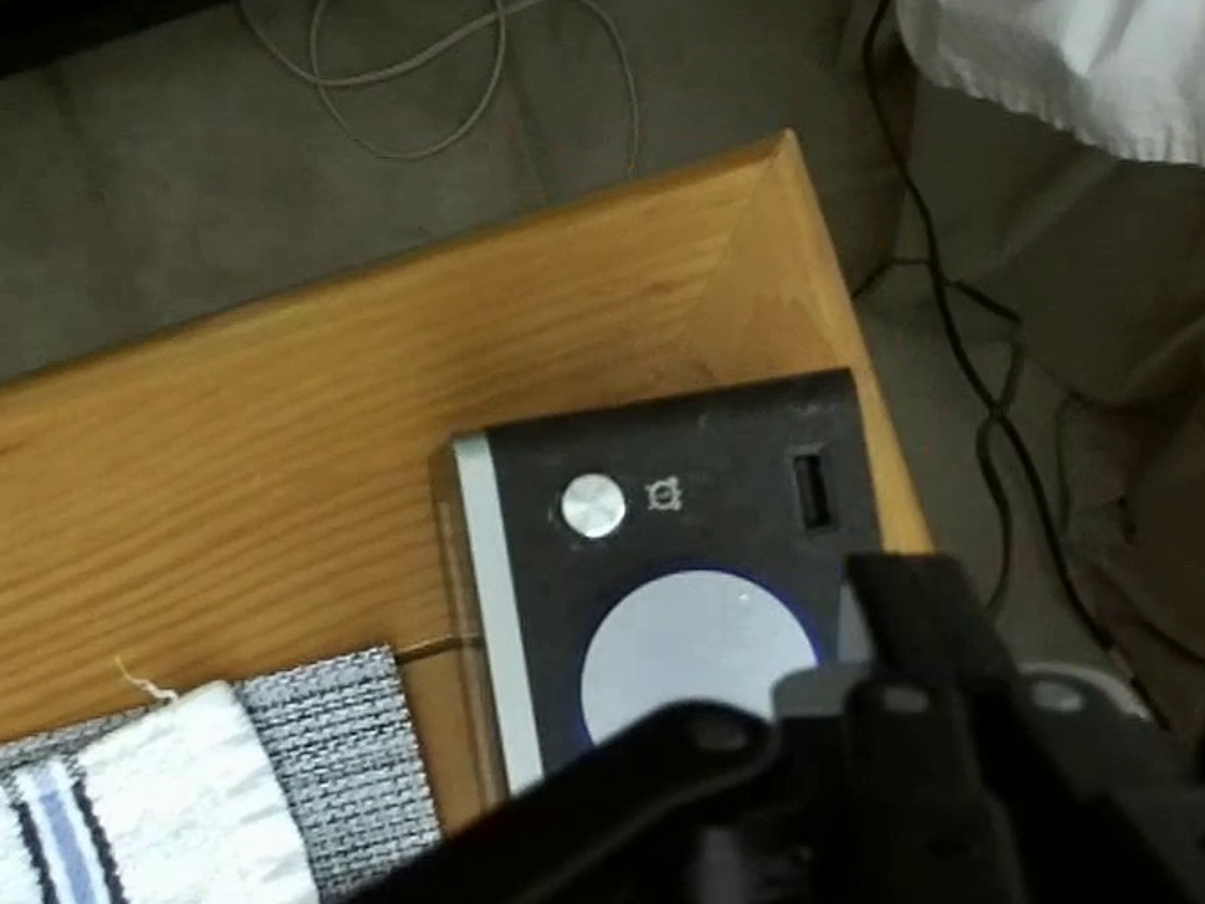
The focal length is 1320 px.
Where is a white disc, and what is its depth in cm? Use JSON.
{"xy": [700, 639], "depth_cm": 21.9}
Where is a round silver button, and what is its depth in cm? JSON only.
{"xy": [596, 495], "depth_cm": 22.0}
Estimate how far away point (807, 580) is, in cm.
22.1
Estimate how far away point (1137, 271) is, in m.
0.729
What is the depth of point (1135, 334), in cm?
76.7
